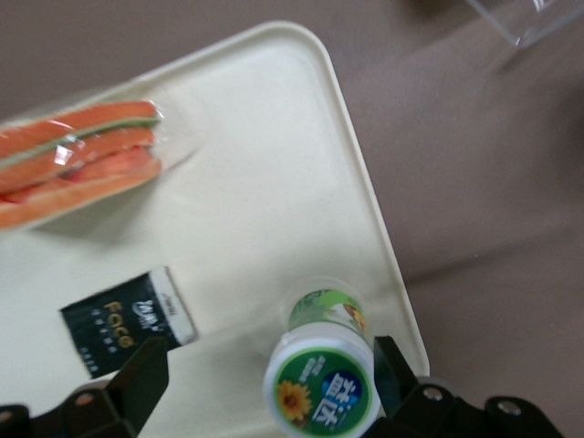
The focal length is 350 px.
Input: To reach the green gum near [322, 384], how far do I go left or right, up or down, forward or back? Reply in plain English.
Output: Approximately 21 mm to the right, 19 mm down and 3 mm back.
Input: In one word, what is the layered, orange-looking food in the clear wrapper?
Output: Sandwich
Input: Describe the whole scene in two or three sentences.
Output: A pale tray with rounded corners lies on a brownish surface, holding a wrapped sandwich, a small dark packet and a white bottle with a green label. The black fingers of a gripper reach in from the bottom edge, on either side of the bottle. Part of a clear plastic container is visible in the top right corner.
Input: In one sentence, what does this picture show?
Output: It shows a gripper above a pale tray that holds a wrapped sandwich, a dark packet and a white bottle with a green label.
